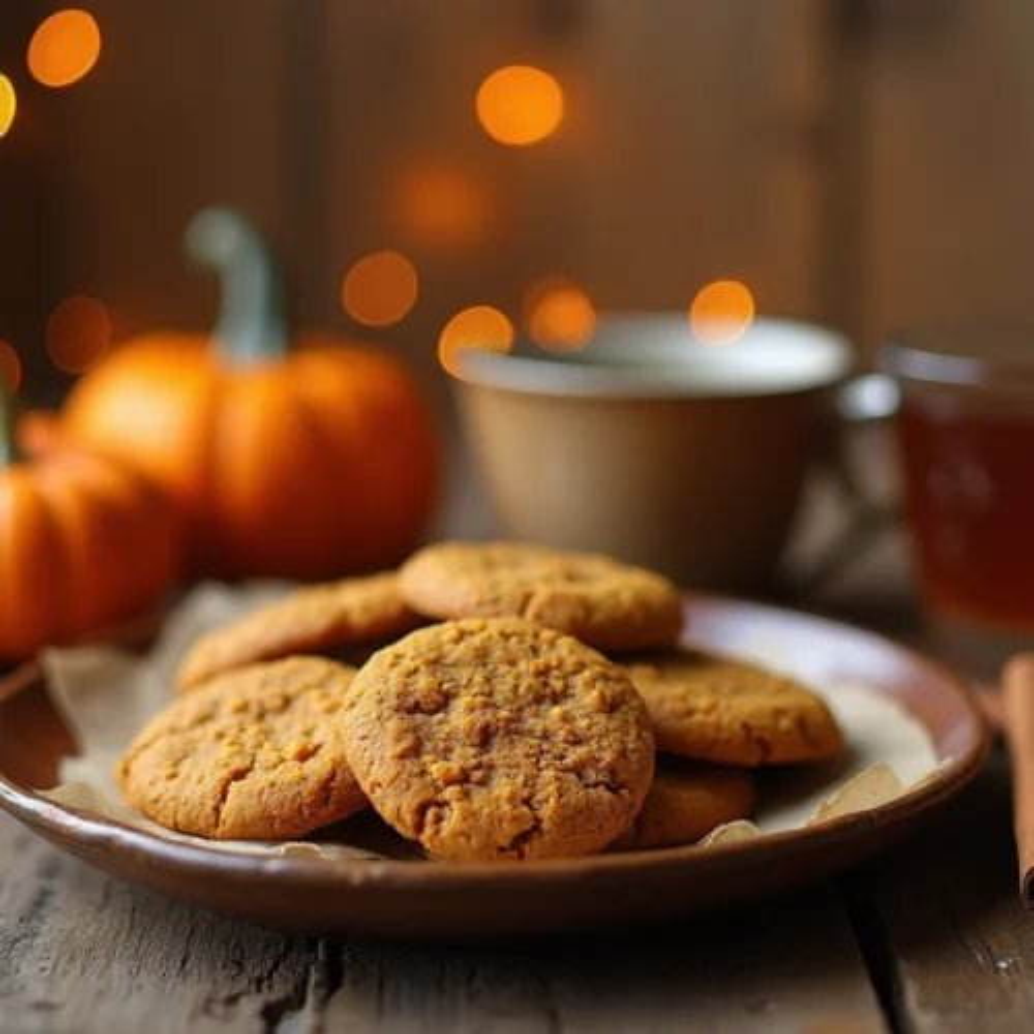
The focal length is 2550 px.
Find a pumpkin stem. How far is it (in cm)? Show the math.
Location: (242, 284)
Edges: (214, 207), (267, 358)
Span in the image = √((267 − 214)² + (358 − 207)²) = 160 px
True span ≈ 5.1 cm
Depth = focal length × true span ÷ span in the image = 2550 × 5.1 ÷ 160 = 81.3 cm
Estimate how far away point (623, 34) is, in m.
1.110
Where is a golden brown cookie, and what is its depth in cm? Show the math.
Location: (497, 743)
Edges: (344, 714), (650, 772)
Span in the image = √((650 − 344)² + (772 − 714)²) = 311 px
True span ≈ 6.3 cm
Depth = focal length × true span ÷ span in the image = 2550 × 6.3 ÷ 311 = 51.7 cm
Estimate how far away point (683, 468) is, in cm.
73.2
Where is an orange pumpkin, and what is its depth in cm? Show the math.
Location: (265, 429)
Edges: (145, 338), (414, 544)
Span in the image = √((414 − 145)² + (544 − 338)²) = 339 px
True span ≈ 10.7 cm
Depth = focal length × true span ÷ span in the image = 2550 × 10.7 ÷ 339 = 80.5 cm
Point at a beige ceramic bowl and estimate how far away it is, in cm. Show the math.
Location: (654, 441)
Edges: (468, 441), (815, 441)
Span in the image = 815 − 468 = 347 px
True span ≈ 10.1 cm
Depth = focal length × true span ÷ span in the image = 2550 × 10.1 ÷ 347 = 74.2 cm
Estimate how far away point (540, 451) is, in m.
0.746
